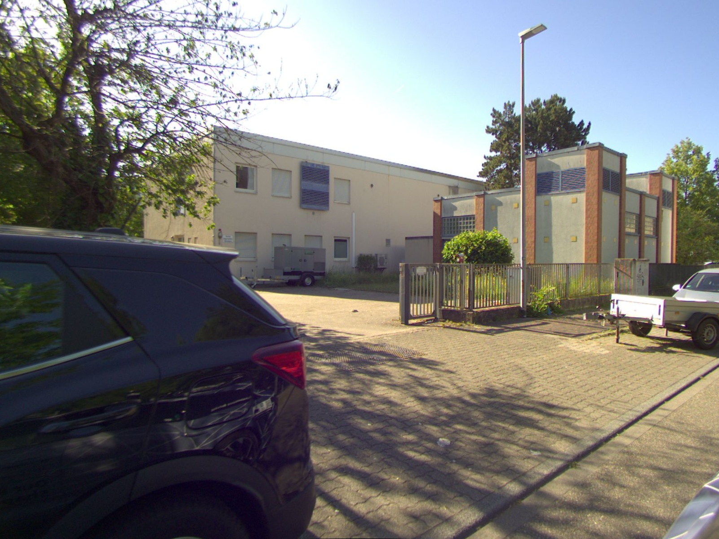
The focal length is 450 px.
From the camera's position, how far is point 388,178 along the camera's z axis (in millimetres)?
31385

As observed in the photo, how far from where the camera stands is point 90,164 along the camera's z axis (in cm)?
791

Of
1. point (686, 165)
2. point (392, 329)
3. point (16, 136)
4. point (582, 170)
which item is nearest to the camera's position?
point (16, 136)

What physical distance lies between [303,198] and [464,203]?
947 centimetres

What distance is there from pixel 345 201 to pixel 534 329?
21.0 metres

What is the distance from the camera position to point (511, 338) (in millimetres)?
8190

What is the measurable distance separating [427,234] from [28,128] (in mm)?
29566

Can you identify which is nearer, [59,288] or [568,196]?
[59,288]

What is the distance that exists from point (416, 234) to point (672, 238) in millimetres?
15854

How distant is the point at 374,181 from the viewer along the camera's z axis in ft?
100

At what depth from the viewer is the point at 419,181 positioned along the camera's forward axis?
110 ft

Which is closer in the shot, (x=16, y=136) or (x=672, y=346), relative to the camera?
(x=16, y=136)

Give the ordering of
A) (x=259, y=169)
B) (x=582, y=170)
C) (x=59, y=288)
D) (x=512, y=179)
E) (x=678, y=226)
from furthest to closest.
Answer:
(x=512, y=179)
(x=678, y=226)
(x=259, y=169)
(x=582, y=170)
(x=59, y=288)

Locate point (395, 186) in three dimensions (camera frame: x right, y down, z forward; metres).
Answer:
(2.60, -5.71, 31.95)

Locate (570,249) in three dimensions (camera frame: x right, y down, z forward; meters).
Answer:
(9.19, -0.82, 19.38)

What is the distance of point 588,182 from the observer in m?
18.6

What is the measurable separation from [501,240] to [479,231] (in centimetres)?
100

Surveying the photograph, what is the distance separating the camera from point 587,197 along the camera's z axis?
18.8 metres

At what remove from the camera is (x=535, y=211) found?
67.0 feet

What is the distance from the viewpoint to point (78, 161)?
8759 millimetres

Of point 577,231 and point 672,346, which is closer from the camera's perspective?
point 672,346

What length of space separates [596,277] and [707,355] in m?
7.60

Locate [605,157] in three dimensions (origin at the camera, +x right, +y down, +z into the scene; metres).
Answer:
(10.34, -4.51, 18.66)
